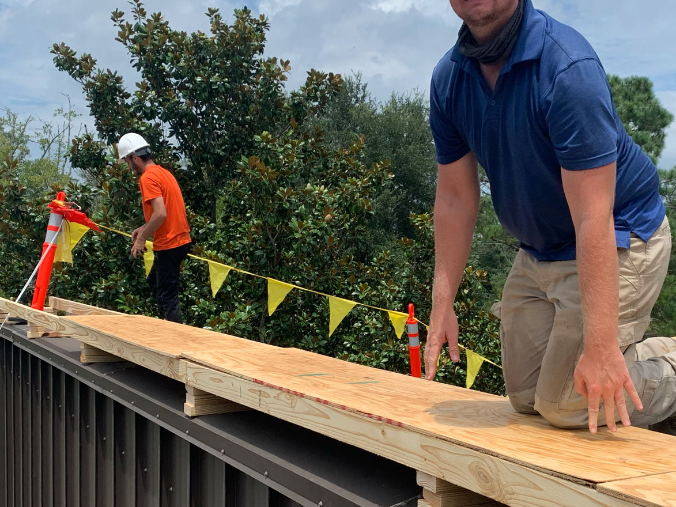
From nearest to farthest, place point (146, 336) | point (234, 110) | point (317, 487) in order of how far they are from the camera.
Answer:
1. point (317, 487)
2. point (146, 336)
3. point (234, 110)

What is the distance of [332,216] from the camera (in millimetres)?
12384

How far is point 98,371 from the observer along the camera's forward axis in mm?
5375

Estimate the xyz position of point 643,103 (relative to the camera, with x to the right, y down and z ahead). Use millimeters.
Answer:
(7887, -3874, 22459)

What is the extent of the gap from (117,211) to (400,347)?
485 centimetres

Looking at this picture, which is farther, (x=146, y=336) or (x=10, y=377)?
(x=10, y=377)

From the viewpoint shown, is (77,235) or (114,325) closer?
(114,325)

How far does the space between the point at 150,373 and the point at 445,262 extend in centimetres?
245

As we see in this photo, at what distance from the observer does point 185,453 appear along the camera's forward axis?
4.03m

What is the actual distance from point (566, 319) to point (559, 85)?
702mm

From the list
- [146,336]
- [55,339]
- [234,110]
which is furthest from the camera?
[234,110]

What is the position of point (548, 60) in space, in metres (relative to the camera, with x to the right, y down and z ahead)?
(0.58, -0.53, 2.42)

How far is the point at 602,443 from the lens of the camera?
7.04ft

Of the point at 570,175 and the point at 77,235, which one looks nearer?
the point at 570,175

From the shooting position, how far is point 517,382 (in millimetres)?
2796

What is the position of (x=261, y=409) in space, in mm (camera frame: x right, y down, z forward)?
(-268, 558, 3155)

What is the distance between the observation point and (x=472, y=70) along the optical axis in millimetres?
2683

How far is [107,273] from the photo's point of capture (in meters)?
12.9

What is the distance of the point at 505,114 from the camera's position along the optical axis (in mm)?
2591

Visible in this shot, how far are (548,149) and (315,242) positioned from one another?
9838 millimetres

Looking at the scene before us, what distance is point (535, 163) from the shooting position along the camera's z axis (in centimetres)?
259

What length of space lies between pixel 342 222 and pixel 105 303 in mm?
3442

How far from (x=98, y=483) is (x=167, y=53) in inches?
384
